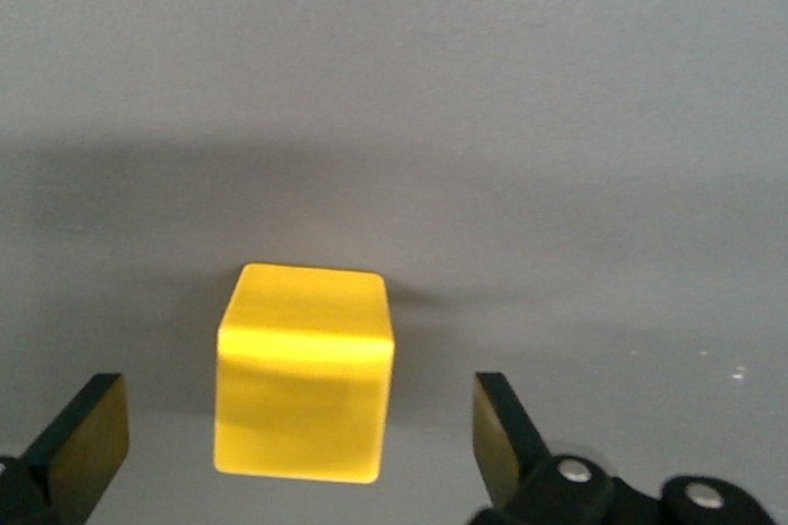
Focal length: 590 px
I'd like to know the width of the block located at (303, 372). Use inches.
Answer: About 1.8 in.
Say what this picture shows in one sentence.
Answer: The picture shows a yellow block on a grey surface, with the open black fingers of a gripper on either side.
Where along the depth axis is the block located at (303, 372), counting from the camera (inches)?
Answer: About 6.1 in.
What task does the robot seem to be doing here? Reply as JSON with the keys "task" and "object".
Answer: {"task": "seems to be lining up to grasp or having just released an object", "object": "yellow block"}
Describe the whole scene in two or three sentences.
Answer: A yellow block with rounded edges sits on a plain grey surface, between two black gripper fingers at the lower left and lower right. Soft shadows fall across the surface, and there are a few small white specks on the right.
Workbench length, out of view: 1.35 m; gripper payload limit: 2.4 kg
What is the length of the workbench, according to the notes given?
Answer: 1.35 m
